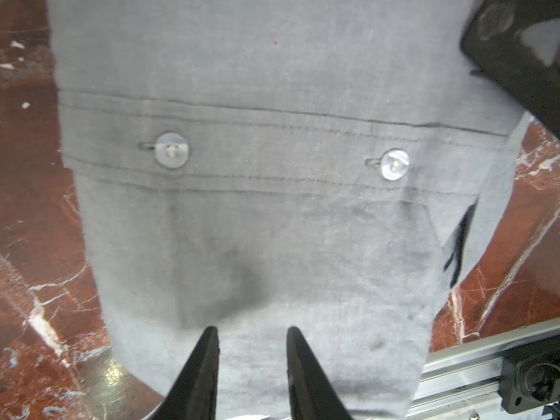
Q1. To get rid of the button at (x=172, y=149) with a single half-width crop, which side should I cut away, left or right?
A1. left

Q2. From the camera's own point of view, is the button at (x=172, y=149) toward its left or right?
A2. left

